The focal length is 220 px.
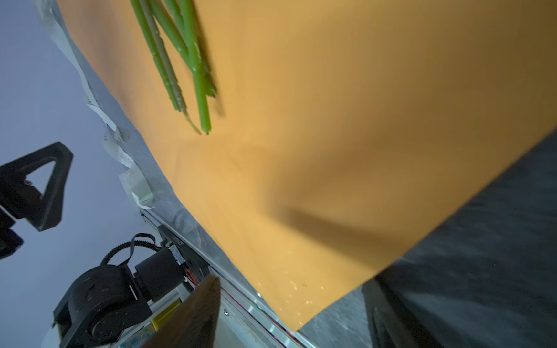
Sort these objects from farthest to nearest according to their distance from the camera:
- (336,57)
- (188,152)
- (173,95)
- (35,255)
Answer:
(35,255), (188,152), (173,95), (336,57)

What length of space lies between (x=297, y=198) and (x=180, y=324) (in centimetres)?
6.1

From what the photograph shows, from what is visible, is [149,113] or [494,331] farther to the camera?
[149,113]

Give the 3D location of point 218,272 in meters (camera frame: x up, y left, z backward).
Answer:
(-0.113, 0.073, -0.282)

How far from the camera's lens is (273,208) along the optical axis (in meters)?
0.12

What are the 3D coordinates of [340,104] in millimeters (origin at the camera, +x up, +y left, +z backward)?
(21, -20, -69)

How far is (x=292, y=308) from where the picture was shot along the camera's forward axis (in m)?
0.16

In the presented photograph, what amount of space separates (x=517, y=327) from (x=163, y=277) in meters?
0.38

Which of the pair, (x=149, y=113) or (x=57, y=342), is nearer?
(x=149, y=113)

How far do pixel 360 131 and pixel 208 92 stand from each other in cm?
8.1

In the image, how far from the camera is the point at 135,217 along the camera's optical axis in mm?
626

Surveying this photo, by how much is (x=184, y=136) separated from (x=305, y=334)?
169 mm

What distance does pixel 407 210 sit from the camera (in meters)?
0.07

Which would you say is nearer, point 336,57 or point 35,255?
point 336,57

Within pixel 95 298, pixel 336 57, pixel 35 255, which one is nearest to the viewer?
pixel 336 57

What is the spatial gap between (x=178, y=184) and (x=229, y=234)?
0.10m

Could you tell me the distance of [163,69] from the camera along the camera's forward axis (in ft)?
0.48

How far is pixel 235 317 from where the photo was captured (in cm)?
29.3

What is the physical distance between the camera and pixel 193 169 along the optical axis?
195 millimetres

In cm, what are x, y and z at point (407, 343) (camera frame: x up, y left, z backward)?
(-4.5, -3.7, -6.2)

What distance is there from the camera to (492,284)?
61mm

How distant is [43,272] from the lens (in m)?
0.54

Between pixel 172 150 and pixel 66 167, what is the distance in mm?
98
